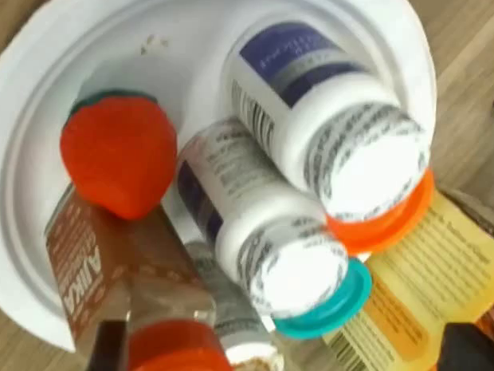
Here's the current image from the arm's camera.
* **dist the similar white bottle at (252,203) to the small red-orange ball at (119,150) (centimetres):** 5
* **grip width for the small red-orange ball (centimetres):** 4
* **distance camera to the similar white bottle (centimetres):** 22
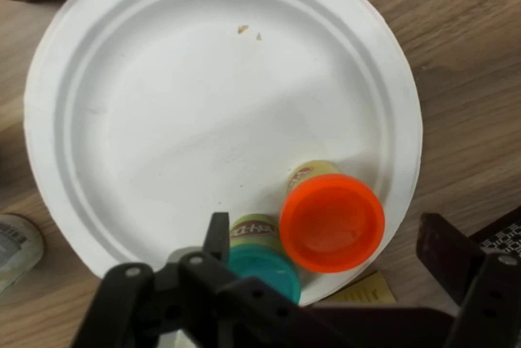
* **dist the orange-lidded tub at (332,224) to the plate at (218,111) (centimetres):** 9
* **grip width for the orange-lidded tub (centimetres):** 5
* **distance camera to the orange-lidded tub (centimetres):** 17
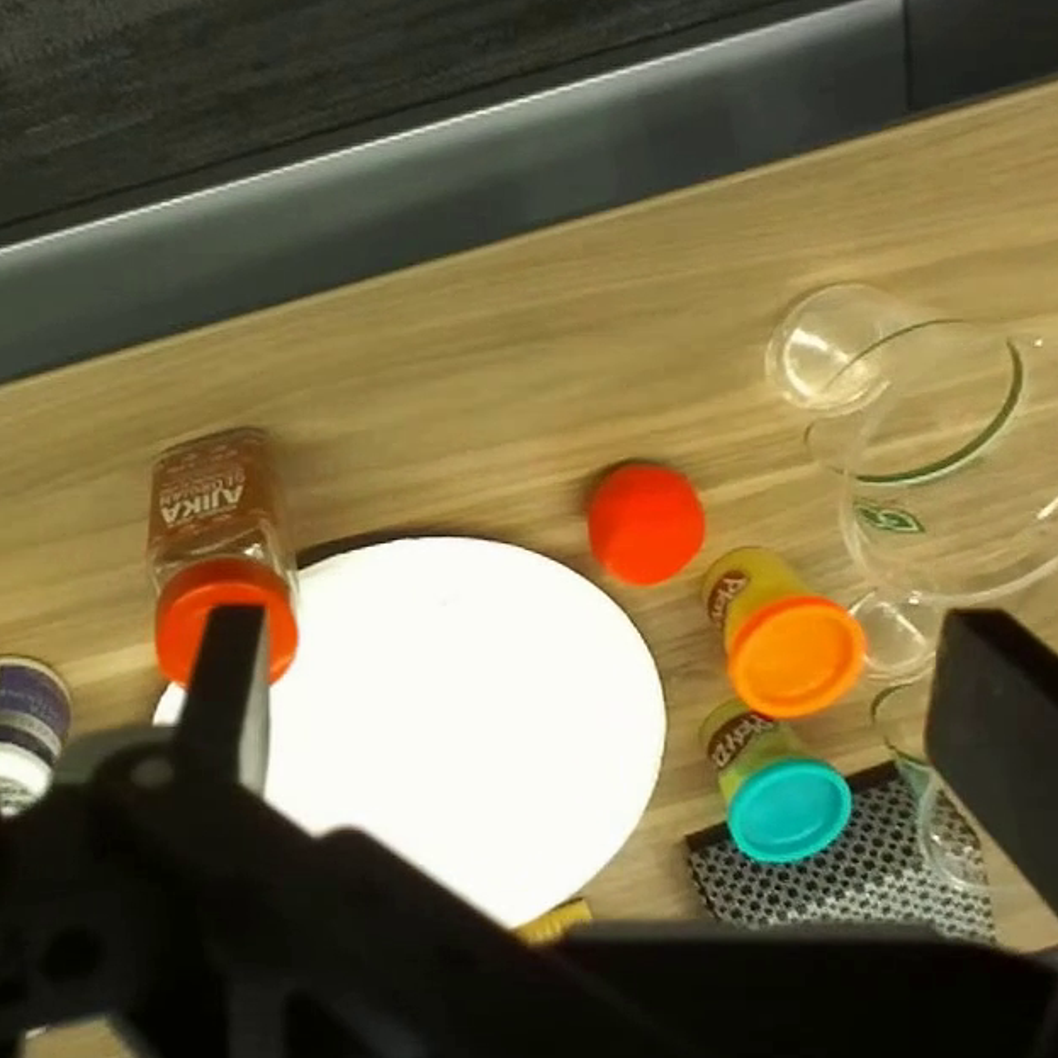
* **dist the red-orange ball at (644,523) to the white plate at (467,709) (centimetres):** 13
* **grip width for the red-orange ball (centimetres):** 4
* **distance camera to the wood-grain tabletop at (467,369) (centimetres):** 46
